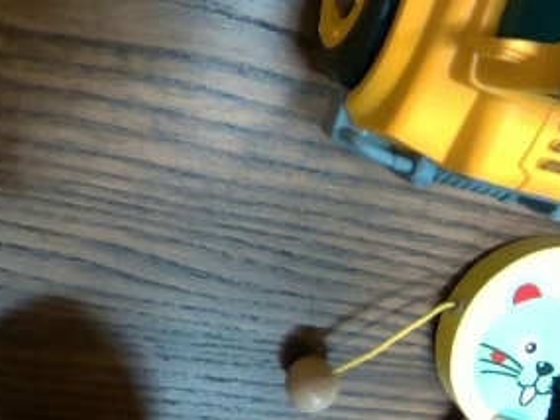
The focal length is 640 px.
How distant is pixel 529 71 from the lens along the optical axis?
0.076 m

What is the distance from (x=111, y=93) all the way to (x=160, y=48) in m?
0.013

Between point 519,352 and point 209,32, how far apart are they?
0.100 meters

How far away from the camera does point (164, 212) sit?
133mm

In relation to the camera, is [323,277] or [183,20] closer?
[183,20]

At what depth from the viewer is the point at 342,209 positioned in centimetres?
14.1

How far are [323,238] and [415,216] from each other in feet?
0.070

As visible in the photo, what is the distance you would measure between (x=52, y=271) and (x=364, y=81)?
77mm

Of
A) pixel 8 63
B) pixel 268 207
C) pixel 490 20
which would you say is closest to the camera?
pixel 490 20

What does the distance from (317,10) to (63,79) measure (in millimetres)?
51

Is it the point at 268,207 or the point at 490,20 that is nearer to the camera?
the point at 490,20

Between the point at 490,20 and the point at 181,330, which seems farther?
the point at 181,330

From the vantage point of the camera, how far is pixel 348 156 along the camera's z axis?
5.37 inches

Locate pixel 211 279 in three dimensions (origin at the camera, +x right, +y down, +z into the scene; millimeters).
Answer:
(-15, 15, 140)

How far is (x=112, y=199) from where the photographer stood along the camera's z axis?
130 mm

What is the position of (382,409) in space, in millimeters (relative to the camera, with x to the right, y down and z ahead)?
(25, 49, 161)

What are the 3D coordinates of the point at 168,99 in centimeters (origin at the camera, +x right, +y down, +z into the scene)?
(-2.2, -2.2, 12.5)

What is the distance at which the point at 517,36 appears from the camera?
0.078m

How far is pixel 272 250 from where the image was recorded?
141mm

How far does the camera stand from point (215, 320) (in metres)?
0.144

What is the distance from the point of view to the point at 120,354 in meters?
0.142

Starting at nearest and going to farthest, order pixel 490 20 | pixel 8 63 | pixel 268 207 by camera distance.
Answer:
pixel 490 20 → pixel 8 63 → pixel 268 207
